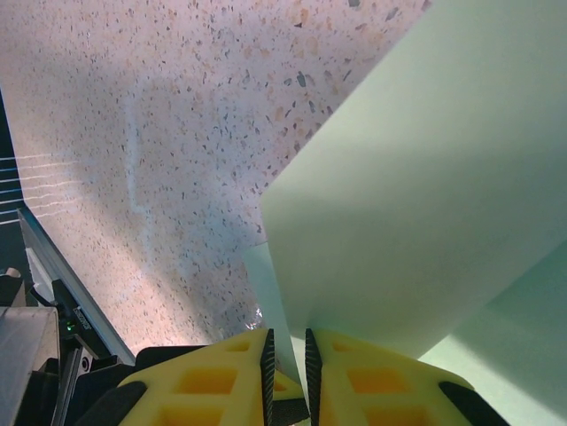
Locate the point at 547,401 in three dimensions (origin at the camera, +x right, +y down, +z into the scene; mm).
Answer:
(63, 44, 82)

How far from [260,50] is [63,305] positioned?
1.474ft

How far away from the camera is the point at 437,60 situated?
8.2cm

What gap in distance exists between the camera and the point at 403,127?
0.296 ft

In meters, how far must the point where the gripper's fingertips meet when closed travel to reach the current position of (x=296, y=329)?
0.03

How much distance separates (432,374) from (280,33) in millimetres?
106

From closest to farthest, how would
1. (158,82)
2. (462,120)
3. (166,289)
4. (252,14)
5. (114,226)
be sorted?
(462,120), (252,14), (158,82), (166,289), (114,226)

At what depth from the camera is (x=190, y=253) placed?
0.19m

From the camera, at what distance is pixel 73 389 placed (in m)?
0.13

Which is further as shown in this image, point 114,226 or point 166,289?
point 114,226

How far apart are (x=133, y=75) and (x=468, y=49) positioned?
17.4cm

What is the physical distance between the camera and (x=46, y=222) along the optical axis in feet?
1.49

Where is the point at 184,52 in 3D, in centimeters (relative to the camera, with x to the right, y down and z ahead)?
(-4.4, -7.2, 15.3)

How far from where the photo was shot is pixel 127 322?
301mm

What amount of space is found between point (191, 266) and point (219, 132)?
0.08m

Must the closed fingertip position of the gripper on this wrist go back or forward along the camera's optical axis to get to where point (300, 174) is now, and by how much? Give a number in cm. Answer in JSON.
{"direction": "forward", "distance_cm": 2.1}

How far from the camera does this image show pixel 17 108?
42.2 centimetres

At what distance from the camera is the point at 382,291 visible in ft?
0.35

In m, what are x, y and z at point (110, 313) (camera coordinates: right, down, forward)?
(-0.170, 0.094, 0.335)

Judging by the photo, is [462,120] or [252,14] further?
[252,14]

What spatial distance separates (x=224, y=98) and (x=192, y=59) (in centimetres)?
2.7

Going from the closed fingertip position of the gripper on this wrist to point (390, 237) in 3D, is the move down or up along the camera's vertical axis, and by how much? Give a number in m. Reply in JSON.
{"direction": "up", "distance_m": 0.029}

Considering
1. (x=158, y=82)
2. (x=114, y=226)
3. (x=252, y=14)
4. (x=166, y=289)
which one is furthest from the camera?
(x=114, y=226)

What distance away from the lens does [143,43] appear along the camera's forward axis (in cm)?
17.5

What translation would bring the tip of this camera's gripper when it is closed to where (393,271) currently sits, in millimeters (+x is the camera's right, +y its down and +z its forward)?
(31, -18, 10)

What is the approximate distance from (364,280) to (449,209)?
0.03m
